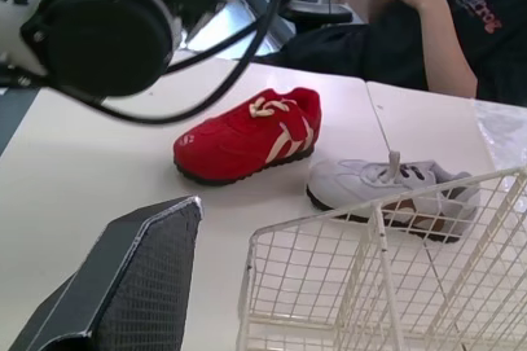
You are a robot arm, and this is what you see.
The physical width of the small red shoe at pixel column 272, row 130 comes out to 68 millimetres.
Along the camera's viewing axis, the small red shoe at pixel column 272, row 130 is 489 millimetres out.
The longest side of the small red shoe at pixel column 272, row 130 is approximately 153 millimetres.
